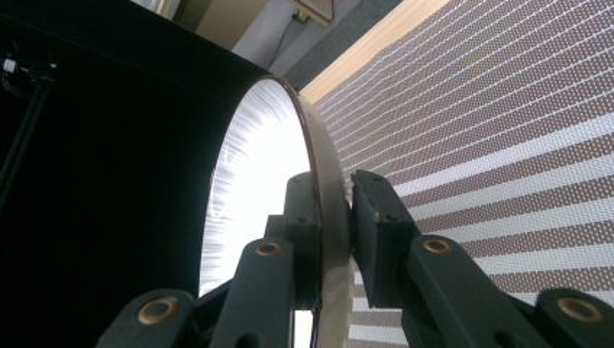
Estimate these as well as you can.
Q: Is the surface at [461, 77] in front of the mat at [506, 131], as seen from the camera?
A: No.
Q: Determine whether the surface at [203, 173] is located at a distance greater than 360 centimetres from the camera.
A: No.
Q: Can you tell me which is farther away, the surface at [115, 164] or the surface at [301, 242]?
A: The surface at [115, 164].
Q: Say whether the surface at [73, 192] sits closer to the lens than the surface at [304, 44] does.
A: Yes.
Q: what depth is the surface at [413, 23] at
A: 30.7 centimetres.
